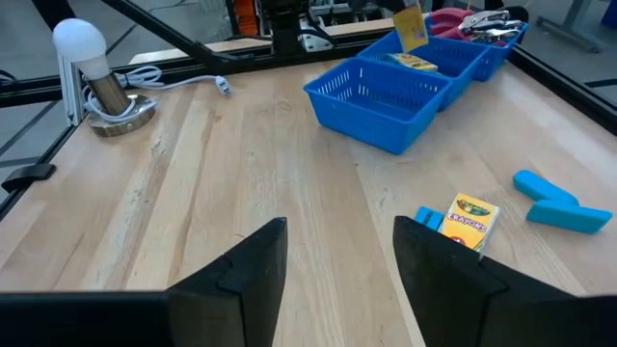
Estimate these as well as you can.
1. Is the tool tip closer to the yellow crayon box at (x=469, y=218) or the blue tray at (x=376, y=99)?
the yellow crayon box
